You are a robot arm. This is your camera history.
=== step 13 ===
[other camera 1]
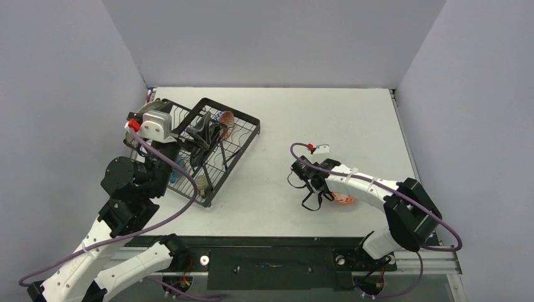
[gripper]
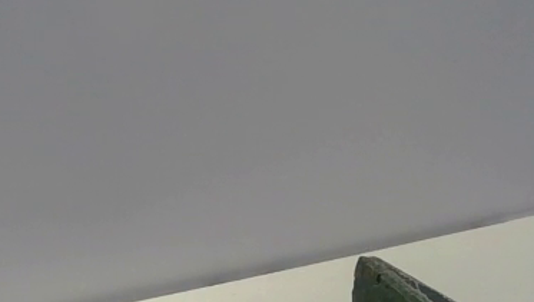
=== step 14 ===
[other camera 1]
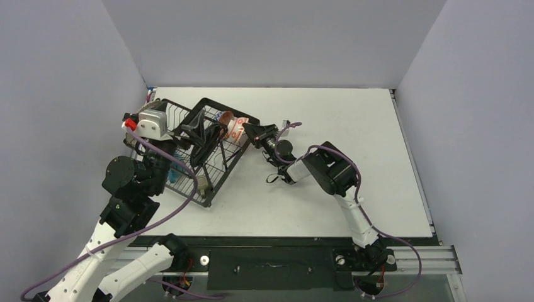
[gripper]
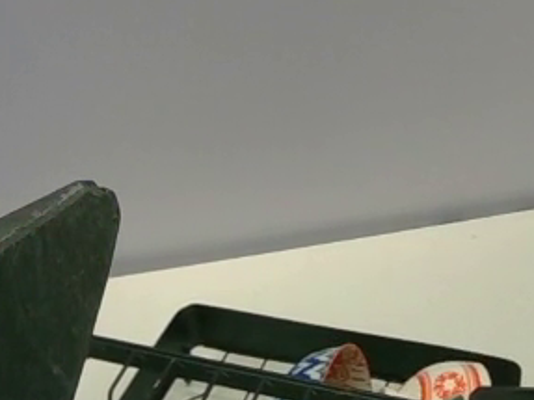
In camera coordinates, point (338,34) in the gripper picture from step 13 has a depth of 75.6 cm.
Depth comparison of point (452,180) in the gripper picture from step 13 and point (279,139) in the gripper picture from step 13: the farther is point (452,180) in the gripper picture from step 13.
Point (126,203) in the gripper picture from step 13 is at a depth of 75.3 cm.
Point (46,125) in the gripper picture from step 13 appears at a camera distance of 66.9 cm.
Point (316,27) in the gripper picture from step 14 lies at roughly 70.0 cm from the camera.
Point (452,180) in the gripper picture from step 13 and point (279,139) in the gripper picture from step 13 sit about 29.6 cm from each other.
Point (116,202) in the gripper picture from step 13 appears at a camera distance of 74.6 cm.
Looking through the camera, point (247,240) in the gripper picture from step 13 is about 84.9 cm away.
